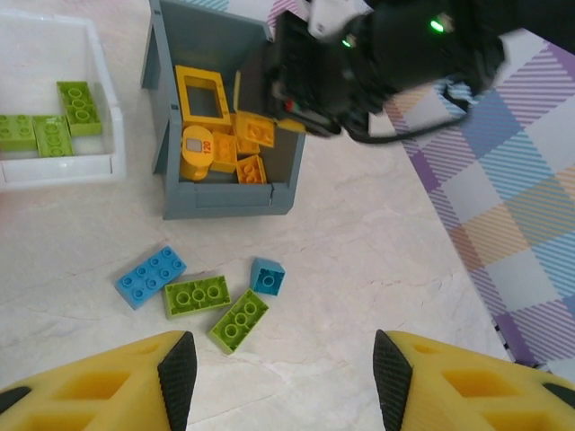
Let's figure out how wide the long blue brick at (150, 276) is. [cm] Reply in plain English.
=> The long blue brick at (150, 276) is approximately 3.3 centimetres in width.
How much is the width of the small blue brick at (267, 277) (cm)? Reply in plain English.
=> The real width of the small blue brick at (267, 277) is roughly 3.8 centimetres.
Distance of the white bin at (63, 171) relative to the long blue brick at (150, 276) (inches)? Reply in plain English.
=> Measured in 3D, the distance from the long blue brick at (150, 276) to the white bin at (63, 171) is 5.2 inches.
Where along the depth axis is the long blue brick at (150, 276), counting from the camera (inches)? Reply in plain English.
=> From the lens, the long blue brick at (150, 276) is about 13.8 inches away.
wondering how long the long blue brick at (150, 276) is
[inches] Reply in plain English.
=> The span of the long blue brick at (150, 276) along its longest direction is 2.6 inches.
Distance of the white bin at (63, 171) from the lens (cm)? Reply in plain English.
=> The white bin at (63, 171) has a depth from the camera of 34.0 centimetres.
